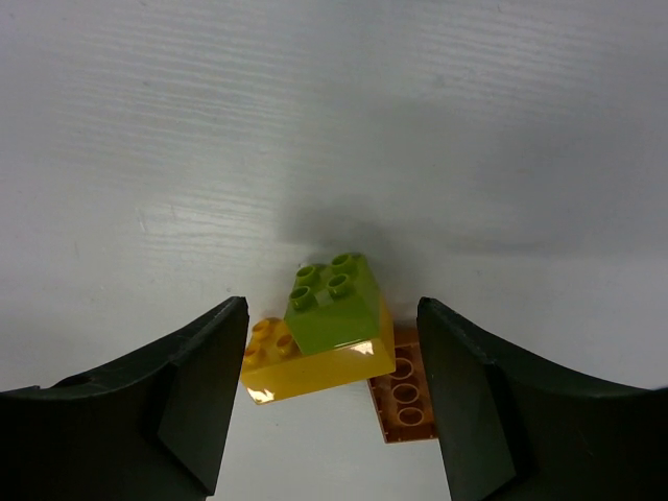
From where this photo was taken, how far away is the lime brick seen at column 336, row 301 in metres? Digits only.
0.150
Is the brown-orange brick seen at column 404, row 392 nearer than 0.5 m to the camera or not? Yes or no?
Yes
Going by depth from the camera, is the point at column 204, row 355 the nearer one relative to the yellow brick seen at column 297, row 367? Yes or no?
Yes
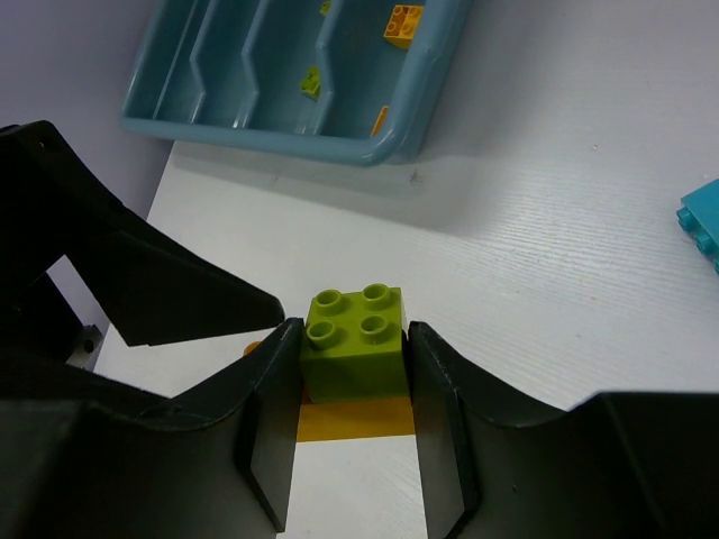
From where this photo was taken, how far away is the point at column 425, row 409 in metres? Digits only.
0.106
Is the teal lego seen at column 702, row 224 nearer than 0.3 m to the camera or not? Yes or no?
Yes
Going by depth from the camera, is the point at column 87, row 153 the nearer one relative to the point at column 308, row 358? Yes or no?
No
